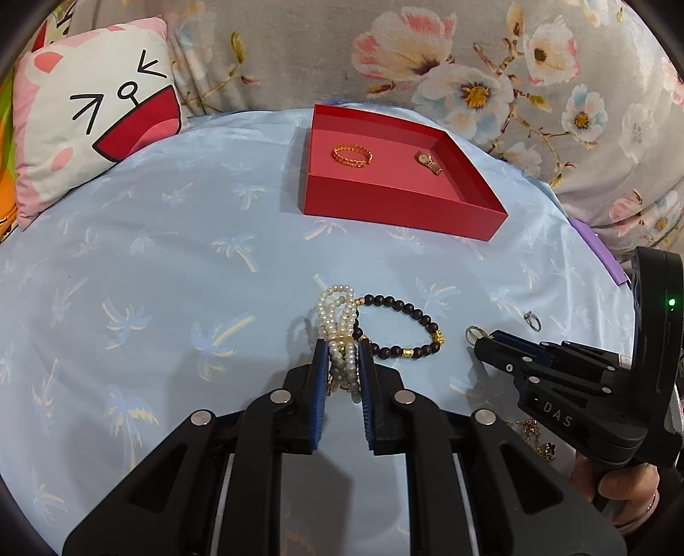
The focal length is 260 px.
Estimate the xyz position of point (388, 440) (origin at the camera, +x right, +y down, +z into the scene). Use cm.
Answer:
(1.3, 4.6, 6.3)

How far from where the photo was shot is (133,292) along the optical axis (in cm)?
15.4

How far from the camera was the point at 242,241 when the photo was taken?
0.217 m

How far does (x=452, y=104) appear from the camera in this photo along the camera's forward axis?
0.421 m

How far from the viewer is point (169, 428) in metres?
0.104

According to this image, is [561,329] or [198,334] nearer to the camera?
[198,334]

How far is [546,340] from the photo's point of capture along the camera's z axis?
205 millimetres

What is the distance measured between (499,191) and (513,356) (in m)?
0.385

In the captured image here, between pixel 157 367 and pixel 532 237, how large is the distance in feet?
1.643

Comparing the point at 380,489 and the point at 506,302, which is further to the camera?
the point at 506,302

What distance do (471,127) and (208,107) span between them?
22.48 inches

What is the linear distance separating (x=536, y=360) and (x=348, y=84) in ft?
1.732

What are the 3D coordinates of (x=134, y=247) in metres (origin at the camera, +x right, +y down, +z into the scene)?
(-0.189, -0.027, 0.182)

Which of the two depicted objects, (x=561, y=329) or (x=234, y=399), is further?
(x=561, y=329)

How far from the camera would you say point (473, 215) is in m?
0.270

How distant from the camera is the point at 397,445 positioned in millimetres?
64

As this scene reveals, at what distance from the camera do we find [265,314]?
0.172 m

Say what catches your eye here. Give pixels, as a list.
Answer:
- cat-face pillow (92, 115)
- white pearl bracelet (337, 312)
